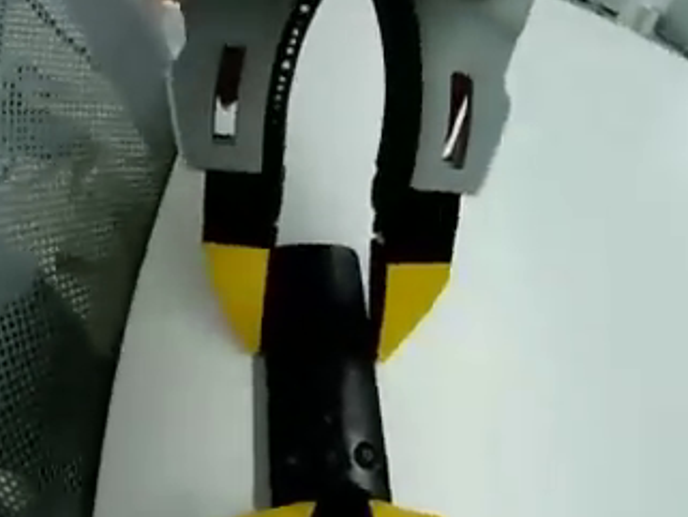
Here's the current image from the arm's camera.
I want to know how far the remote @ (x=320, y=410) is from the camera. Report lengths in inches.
It's about 5.7 inches away.
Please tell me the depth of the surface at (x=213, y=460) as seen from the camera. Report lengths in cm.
About 14.2 centimetres.
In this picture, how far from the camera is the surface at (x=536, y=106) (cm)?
33.2 centimetres, roughly.
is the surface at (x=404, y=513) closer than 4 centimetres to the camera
nope
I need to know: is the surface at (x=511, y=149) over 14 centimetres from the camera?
yep
